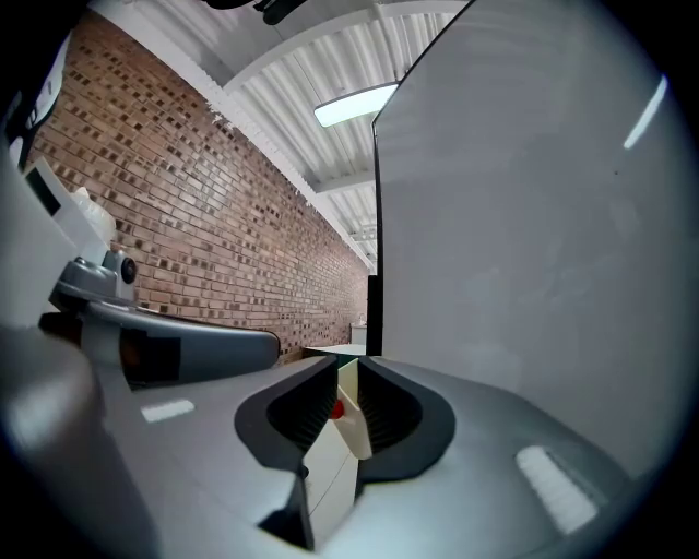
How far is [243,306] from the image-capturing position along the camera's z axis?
3.709ft

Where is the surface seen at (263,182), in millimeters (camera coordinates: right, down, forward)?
(-791, -876, 1300)

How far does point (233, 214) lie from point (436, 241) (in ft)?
4.454

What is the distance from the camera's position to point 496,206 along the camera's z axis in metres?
0.142

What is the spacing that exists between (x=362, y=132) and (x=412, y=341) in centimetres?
210.6

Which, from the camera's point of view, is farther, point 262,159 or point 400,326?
point 262,159

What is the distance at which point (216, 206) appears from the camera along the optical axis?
2.985 feet

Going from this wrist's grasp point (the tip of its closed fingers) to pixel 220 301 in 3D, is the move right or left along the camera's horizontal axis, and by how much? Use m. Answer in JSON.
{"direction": "left", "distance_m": 0.878}

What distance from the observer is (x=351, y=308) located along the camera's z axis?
3.300 meters

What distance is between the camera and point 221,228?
37.78 inches

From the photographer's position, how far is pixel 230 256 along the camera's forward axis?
104.4 centimetres

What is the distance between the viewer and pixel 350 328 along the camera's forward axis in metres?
3.182

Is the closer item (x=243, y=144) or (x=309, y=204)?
(x=243, y=144)

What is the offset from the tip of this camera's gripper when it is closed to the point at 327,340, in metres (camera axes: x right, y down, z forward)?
(-0.321, 0.859, 2.203)

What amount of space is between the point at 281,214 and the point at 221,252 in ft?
2.501

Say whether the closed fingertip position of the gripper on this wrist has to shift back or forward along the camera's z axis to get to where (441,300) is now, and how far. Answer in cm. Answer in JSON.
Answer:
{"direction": "forward", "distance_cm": 9.6}

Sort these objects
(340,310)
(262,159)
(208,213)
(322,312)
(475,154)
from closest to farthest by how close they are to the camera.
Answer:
(475,154) → (208,213) → (262,159) → (322,312) → (340,310)

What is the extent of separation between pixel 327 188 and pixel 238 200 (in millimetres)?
1404

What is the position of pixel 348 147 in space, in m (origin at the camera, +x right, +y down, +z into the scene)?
(-0.008, -1.556, 1.680)

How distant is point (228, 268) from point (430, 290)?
1.271m

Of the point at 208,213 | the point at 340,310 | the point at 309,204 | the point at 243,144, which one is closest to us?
the point at 208,213

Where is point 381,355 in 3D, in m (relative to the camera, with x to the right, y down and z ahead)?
(0.062, 0.152, 0.301)

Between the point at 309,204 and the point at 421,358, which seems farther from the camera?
the point at 309,204

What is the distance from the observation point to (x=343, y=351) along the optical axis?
1815 mm

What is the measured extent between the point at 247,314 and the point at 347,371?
3.960 feet

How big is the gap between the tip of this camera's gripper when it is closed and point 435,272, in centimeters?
18.0

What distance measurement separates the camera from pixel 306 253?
194.0 centimetres
